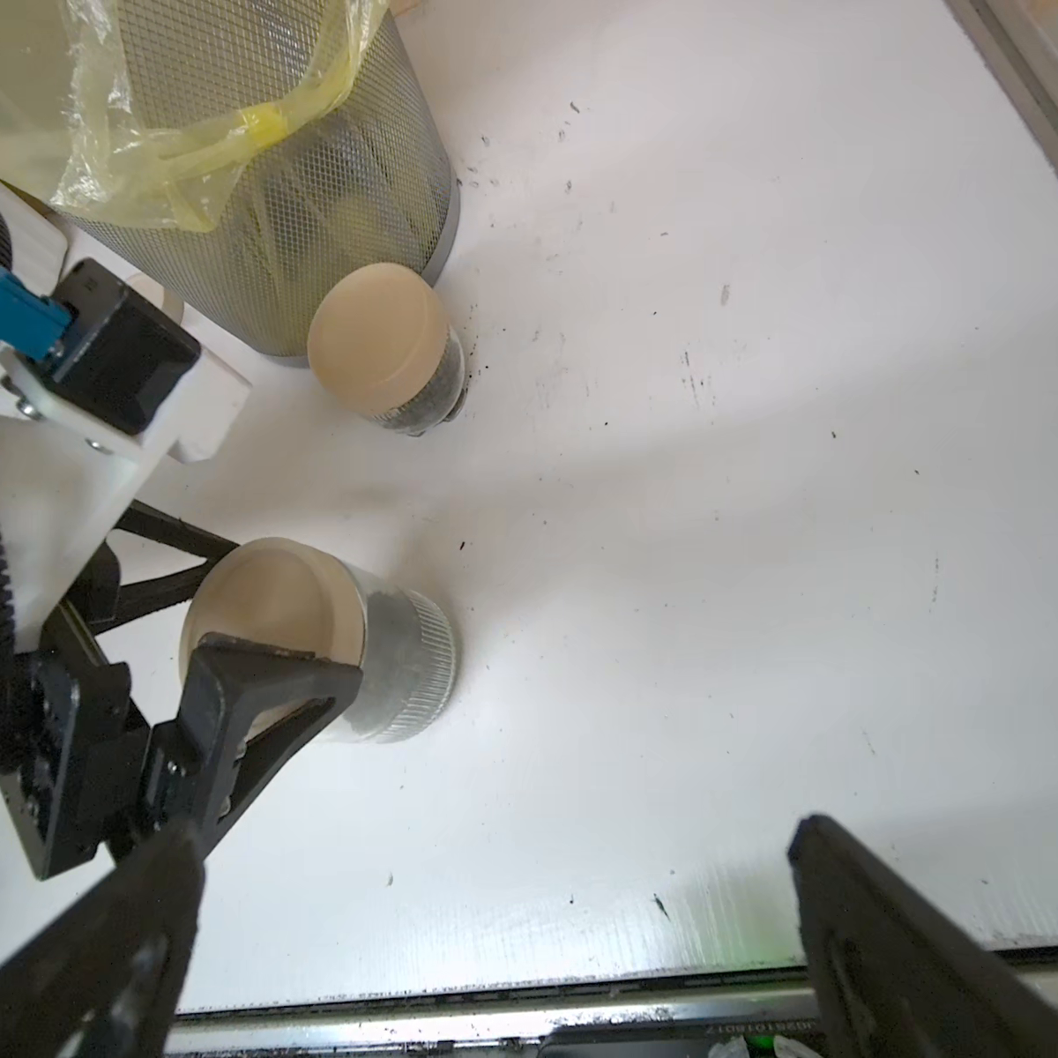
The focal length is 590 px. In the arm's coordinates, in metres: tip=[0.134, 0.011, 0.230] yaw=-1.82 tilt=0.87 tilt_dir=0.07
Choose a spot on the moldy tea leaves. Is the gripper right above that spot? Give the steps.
Moldy tea leaves: at (429, 407)
Going straight down, the gripper lands at: (648, 786)
Gap right in the picture ≈ -0.111 m
Gap up in the picture ≈ 0.198 m
Picture right, in the arm's axes = (cos(yaw), sin(yaw)) = (cos(-1.82), sin(-1.82)) = (-0.247, -0.969)
Picture up, in the arm's axes = (-sin(yaw), cos(yaw)) = (0.969, -0.247)
Move = gap right × picture right + gap up × picture up = -0.111 × (-0.247, -0.969) + 0.198 × (0.969, -0.247) = (0.219, 0.059) m
Target = tip + move = (0.134, 0.011) + (0.219, 0.059) = (0.353, 0.070) m
Distance to move = √(0.219² + 0.059²) = 0.227 m
Lined up (within 0.02 m)? 0.227 ≥ 0.02, so no
